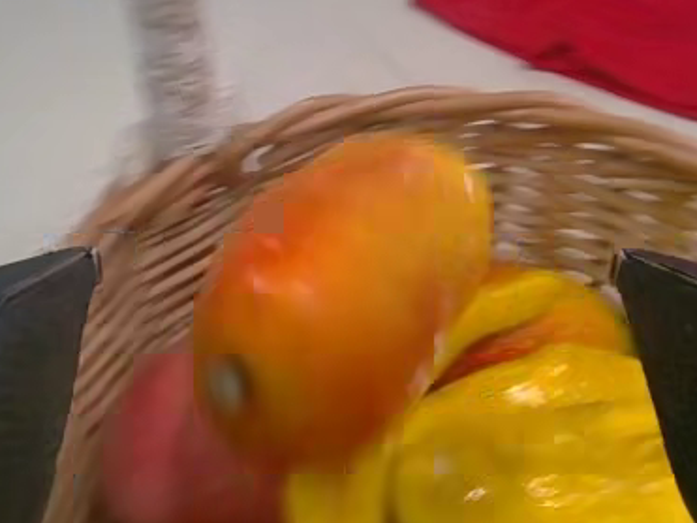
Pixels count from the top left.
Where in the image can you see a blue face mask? I don't see any blue face mask in this image.
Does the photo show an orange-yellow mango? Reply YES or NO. YES
